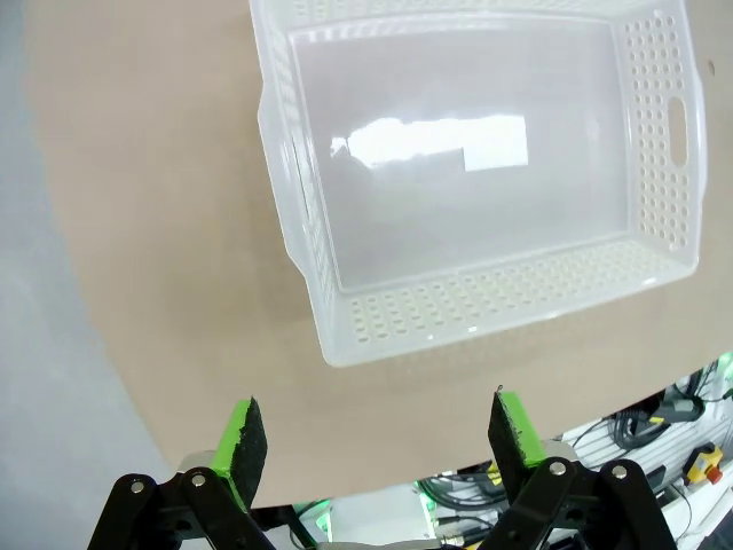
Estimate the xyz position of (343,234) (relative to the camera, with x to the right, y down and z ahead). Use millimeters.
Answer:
(-16, -33, 289)

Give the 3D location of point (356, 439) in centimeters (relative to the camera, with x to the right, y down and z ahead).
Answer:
(-0.8, 14.2, 35.5)

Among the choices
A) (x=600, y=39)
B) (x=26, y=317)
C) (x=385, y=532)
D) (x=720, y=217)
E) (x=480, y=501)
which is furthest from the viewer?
(x=26, y=317)

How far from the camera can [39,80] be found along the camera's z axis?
21.5 cm

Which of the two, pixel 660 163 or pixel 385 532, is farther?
pixel 385 532

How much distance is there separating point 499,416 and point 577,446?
2.025 feet

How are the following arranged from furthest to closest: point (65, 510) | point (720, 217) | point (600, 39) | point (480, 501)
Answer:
point (65, 510) > point (480, 501) > point (720, 217) > point (600, 39)

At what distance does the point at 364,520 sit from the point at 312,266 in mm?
429

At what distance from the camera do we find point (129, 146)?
0.811 feet

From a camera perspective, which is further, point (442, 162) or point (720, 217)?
point (720, 217)

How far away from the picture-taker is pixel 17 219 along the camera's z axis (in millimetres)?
788

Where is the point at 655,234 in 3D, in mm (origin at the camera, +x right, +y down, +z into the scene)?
(243, -39, 288)

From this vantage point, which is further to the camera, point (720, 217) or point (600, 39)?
point (720, 217)

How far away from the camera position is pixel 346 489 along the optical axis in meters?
0.377

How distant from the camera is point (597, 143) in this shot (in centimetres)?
28.4

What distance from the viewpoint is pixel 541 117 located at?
0.273 m

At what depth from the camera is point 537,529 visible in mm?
68

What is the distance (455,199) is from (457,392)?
16.7 centimetres

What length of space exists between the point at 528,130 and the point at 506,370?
20.4 centimetres

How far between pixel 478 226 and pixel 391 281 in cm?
7.7

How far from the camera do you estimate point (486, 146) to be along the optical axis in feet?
0.910

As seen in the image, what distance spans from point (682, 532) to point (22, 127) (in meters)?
2.015

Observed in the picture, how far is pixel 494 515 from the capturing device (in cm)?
57.9
